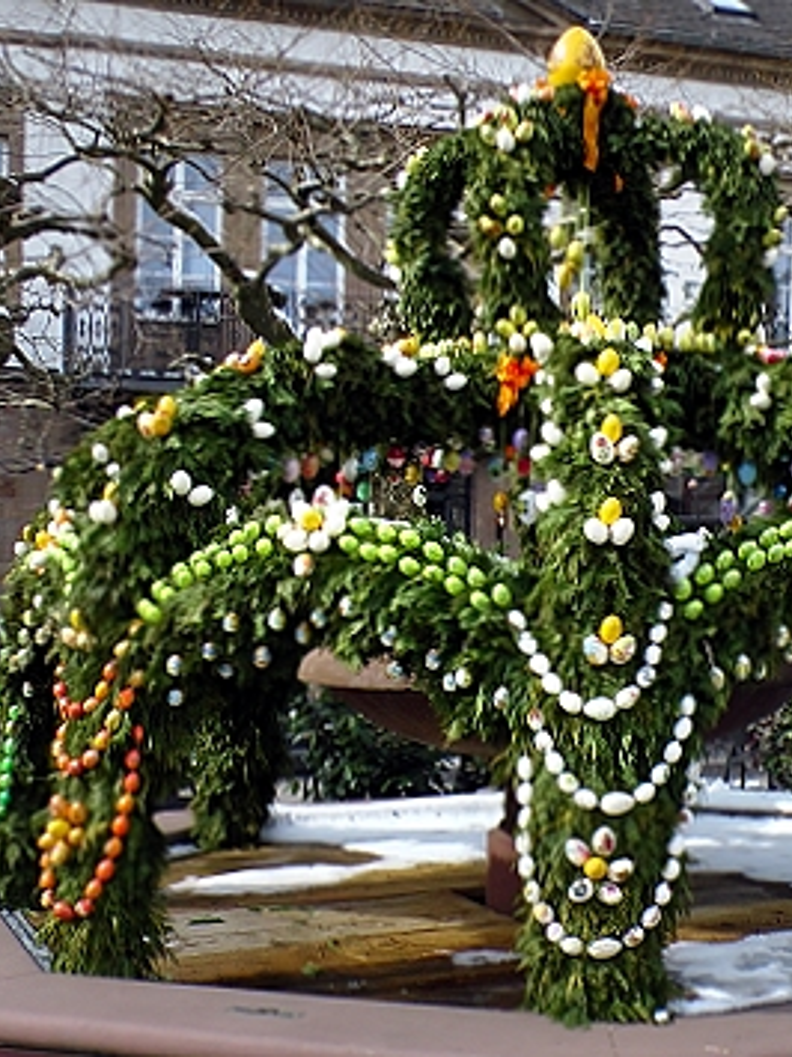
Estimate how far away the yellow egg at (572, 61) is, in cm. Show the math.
Opposite edges: (576, 25), (576, 83)
Real size ≈ 22.6 cm
Size in the image = 83 - 25 = 58 px
Focal length ≈ 1760 px
Depth = focal length · real size / size in the image = 1760 · 22.6 / 58 = 685.8 cm
